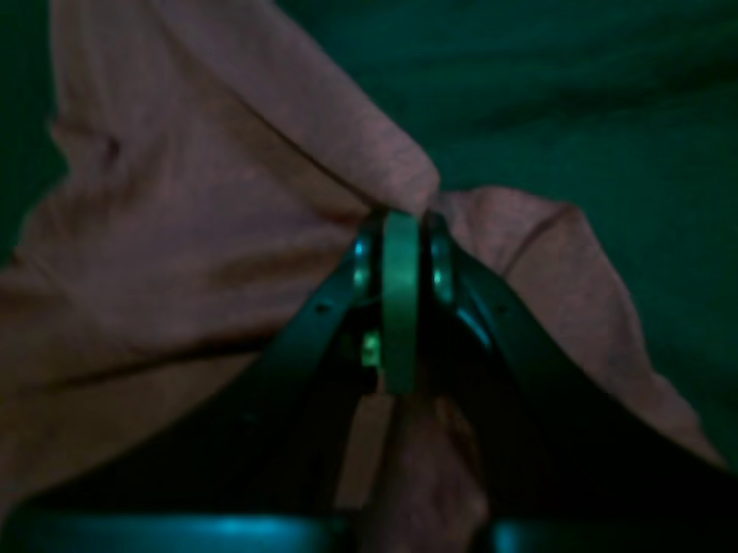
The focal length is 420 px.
farther one between the surface at (x=444, y=42) and the surface at (x=713, y=320): the surface at (x=444, y=42)
sensor-to-surface at (x=665, y=370) distance: 130 millimeters
which farther the surface at (x=710, y=261) or the surface at (x=513, y=42): the surface at (x=513, y=42)
viewer distance to the surface at (x=387, y=71): 162 millimeters
camera-to-surface at (x=214, y=266) distance: 150 millimeters
line length the surface at (x=710, y=261) to the surface at (x=387, y=71): 134 millimeters
